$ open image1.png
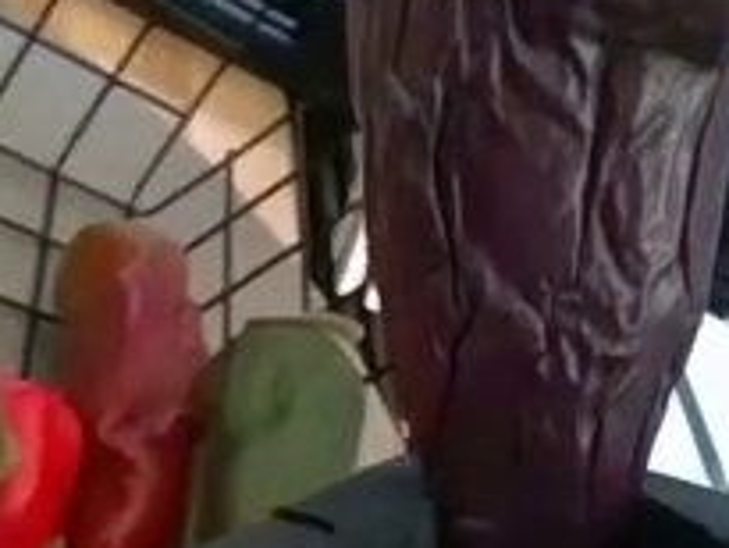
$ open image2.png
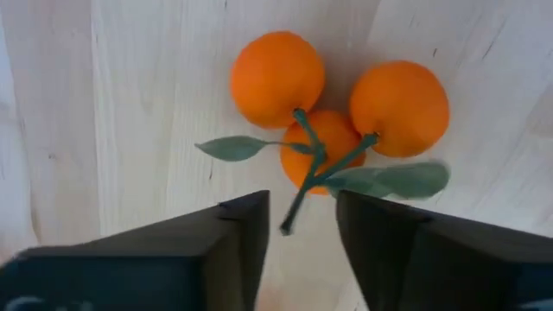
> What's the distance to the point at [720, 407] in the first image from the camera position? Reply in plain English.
That's 208.7 centimeters.
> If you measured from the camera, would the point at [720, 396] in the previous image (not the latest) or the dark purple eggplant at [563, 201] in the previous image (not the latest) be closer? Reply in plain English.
Going with the dark purple eggplant at [563, 201] in the previous image (not the latest).
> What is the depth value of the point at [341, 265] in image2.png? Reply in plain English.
It's about 18.7 centimeters away.
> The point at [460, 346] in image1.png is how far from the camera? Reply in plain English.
8.8 centimeters or so.
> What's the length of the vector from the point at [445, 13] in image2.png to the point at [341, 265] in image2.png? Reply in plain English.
Roughly 15.5 centimeters in a straight line.
